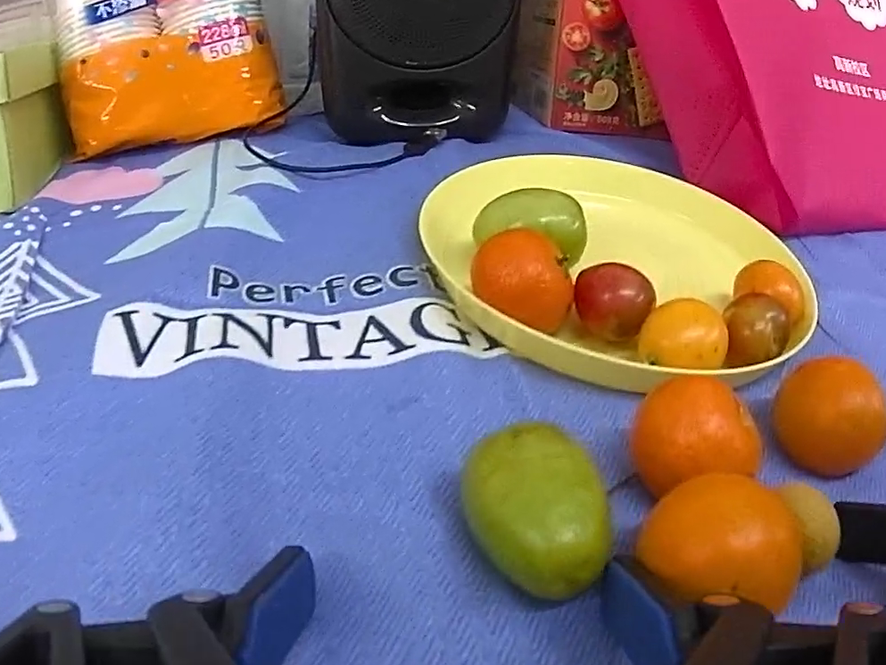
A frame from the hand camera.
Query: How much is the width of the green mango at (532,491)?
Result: Approximately 0.034 meters.
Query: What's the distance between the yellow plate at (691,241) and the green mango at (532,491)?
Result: approx 0.235 meters
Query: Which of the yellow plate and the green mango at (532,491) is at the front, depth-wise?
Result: It's the green mango.
